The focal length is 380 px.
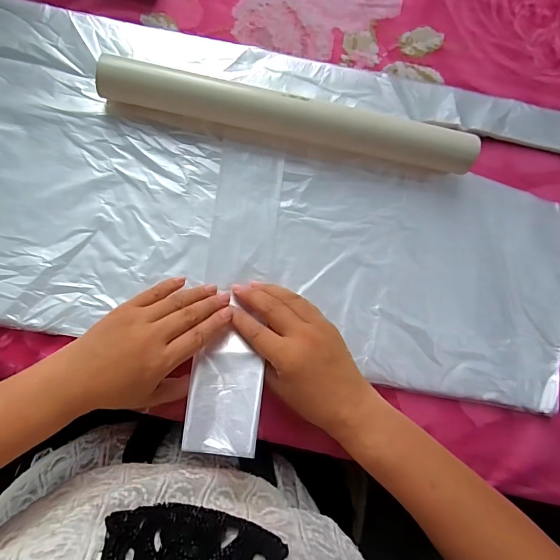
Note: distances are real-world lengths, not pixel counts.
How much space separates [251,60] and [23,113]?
22.9cm

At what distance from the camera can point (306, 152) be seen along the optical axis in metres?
0.37

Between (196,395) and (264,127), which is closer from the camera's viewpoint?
(196,395)

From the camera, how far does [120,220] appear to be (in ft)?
1.10

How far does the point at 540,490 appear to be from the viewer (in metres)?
0.40

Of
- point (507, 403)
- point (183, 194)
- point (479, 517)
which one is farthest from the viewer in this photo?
point (507, 403)

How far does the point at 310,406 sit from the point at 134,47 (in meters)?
0.37

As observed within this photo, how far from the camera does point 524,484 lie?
39.9 cm

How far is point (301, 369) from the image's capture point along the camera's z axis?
0.30 m

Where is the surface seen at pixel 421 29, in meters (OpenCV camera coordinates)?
(0.153, -0.276, 0.409)

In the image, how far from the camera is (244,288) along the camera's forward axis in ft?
1.13

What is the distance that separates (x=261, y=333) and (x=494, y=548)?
0.21 m

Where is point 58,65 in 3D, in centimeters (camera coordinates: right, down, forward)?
(-21.7, -21.0, 32.7)

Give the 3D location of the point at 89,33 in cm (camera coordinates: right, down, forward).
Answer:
(-19.0, -24.5, 33.3)

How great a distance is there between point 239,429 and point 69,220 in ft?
0.78

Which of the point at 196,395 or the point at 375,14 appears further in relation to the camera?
the point at 375,14

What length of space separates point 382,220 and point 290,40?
0.21 meters

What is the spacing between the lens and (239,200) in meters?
0.36

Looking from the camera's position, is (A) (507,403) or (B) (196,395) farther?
(A) (507,403)

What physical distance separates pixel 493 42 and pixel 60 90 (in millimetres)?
460

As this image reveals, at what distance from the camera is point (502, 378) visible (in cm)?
39.8

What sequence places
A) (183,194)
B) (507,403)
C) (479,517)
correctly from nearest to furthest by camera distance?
(479,517)
(183,194)
(507,403)

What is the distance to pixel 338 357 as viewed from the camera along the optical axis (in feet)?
1.05
